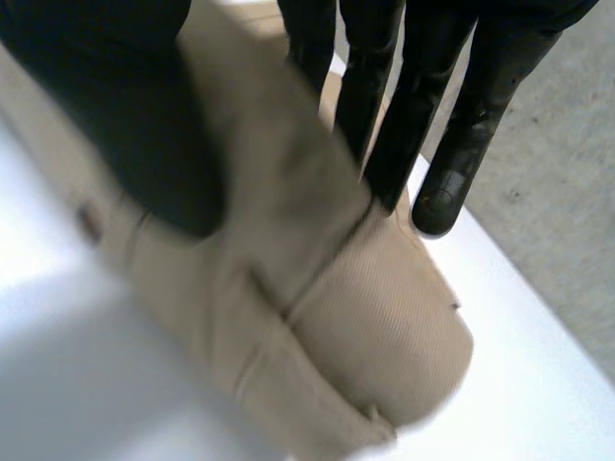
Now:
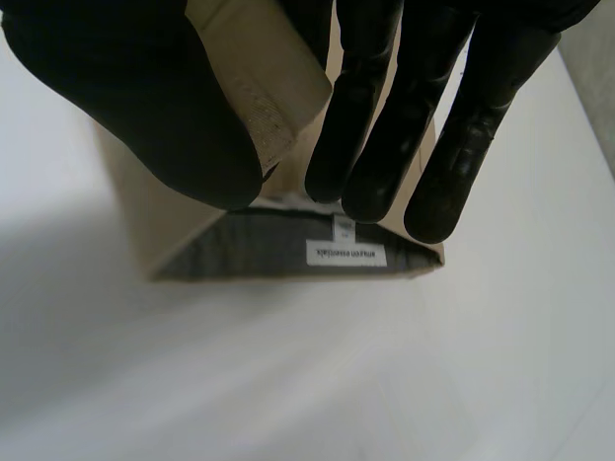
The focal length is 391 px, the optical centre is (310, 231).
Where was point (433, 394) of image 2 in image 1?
out of view
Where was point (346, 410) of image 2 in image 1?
out of view
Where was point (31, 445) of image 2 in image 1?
out of view
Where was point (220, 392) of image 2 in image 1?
out of view
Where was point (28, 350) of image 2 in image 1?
out of view
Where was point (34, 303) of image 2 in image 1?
out of view
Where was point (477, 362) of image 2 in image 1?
out of view
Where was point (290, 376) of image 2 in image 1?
out of view
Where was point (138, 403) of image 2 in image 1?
out of view
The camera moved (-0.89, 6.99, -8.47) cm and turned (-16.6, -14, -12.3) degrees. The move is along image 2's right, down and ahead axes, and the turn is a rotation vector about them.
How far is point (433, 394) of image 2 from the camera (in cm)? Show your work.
Same point in image 1: out of view, so can't triangulate
Depth by eye ≈ 29.8 cm
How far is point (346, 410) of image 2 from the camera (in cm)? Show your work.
Same point in image 1: out of view, so can't triangulate
Depth by eye ≈ 25.5 cm
